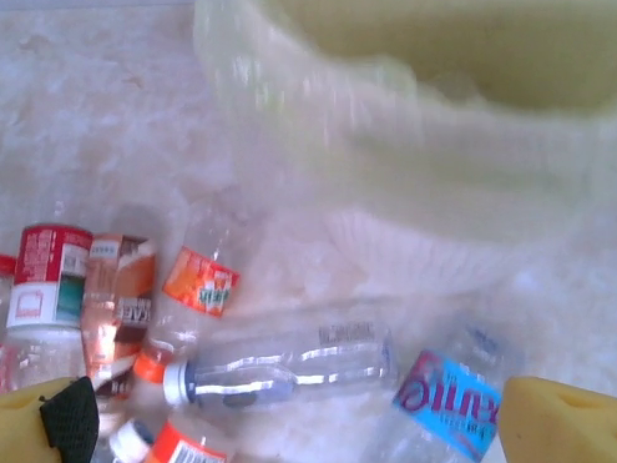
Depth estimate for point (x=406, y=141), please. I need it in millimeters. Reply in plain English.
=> The camera is 156 mm from point (x=406, y=141).
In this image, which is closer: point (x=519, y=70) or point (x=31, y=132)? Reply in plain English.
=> Point (x=519, y=70) sits closer.
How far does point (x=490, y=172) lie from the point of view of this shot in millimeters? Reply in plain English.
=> About 160 mm.
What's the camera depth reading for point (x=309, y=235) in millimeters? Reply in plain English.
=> About 460 mm.
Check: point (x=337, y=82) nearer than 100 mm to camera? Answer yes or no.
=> No.
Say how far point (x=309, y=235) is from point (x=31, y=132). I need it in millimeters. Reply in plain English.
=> Best guess: 341 mm.
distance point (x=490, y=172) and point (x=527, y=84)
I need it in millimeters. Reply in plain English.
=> I get 325 mm.
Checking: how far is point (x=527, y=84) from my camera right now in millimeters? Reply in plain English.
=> Looks like 434 mm.
